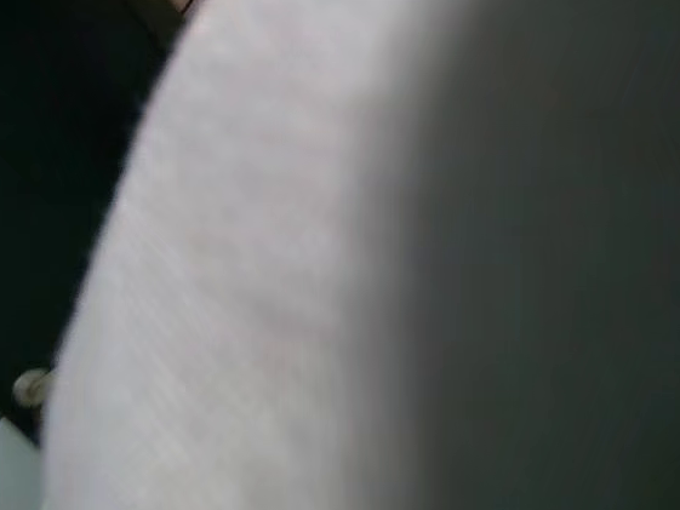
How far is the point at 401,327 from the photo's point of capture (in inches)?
2.51

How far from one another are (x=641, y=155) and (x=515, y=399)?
0.114ft

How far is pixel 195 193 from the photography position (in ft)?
0.214

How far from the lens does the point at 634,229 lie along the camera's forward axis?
2.43 inches

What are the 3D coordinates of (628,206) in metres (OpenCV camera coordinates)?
(0.037, -0.006, 0.062)

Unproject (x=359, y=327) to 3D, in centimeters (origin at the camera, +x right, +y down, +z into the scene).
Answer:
(0.2, 0.9, 6.4)

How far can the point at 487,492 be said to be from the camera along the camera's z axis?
2.50 inches

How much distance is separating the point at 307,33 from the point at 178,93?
0.020 m

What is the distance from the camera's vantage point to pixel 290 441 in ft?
0.210

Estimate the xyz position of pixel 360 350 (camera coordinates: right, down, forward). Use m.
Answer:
(0.003, 0.012, 0.064)

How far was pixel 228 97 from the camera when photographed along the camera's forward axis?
0.066m

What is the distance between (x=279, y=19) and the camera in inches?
2.65

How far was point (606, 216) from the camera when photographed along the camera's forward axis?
62mm

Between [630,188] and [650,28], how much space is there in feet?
0.065

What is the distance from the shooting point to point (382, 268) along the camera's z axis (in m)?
0.064

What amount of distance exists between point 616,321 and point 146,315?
6.1cm

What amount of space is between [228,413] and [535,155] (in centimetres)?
5.1

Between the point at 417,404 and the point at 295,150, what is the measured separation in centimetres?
3.6
